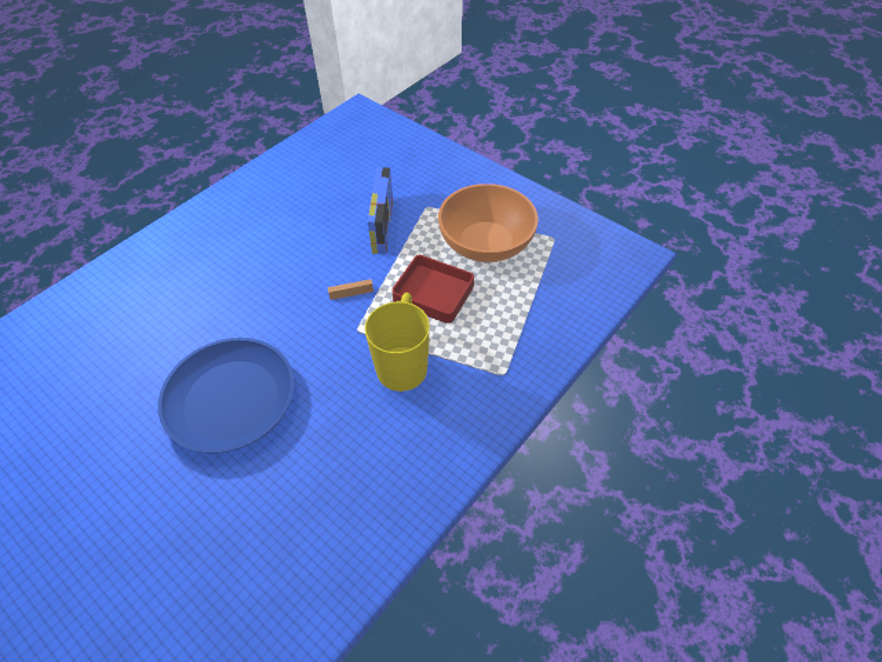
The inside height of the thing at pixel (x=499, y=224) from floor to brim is 5 cm.
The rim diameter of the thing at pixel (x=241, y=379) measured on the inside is 16 cm.
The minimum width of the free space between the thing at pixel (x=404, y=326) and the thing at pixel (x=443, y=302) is 3 cm.
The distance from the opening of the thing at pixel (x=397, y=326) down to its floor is 9 cm.
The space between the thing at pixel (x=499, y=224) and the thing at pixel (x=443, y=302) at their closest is 2 cm.
